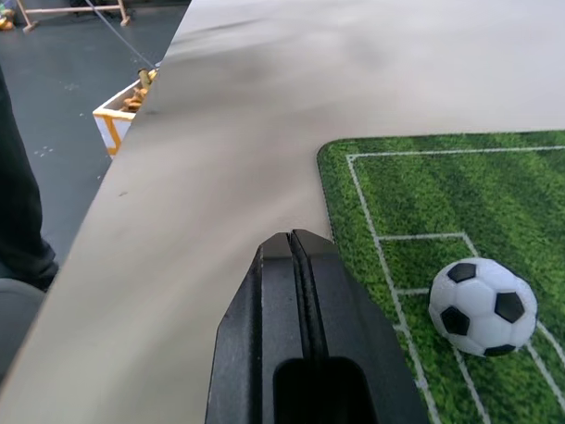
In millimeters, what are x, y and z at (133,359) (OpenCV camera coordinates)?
(-40, 40, 97)

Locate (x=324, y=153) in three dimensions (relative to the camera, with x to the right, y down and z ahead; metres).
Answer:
(0.018, -0.025, 0.157)

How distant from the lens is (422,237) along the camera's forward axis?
0.119 meters

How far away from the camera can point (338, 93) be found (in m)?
0.206

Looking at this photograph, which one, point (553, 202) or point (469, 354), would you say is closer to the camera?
point (469, 354)

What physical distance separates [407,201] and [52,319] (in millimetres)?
122

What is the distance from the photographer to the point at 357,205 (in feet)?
0.432

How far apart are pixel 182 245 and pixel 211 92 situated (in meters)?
0.125

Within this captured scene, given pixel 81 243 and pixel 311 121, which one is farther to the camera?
pixel 311 121

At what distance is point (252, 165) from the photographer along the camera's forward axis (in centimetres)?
15.9

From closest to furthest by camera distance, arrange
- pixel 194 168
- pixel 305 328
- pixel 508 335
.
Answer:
1. pixel 305 328
2. pixel 508 335
3. pixel 194 168

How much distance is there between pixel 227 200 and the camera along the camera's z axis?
143 millimetres

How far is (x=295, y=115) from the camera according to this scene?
190 millimetres

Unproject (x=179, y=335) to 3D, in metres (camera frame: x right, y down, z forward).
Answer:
(-0.029, 0.035, 0.102)

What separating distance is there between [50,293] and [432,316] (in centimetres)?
11.6

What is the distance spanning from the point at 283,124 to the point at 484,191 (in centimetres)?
9.6

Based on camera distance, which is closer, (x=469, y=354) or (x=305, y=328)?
(x=305, y=328)

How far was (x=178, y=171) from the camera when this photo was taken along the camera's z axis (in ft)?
0.526

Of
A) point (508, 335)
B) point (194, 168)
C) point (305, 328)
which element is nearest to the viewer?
point (305, 328)

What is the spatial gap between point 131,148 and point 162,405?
12.8 cm

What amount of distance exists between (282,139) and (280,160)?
17 mm

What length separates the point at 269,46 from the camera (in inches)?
10.63

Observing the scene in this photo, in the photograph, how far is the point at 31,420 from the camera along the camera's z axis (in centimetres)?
8.7
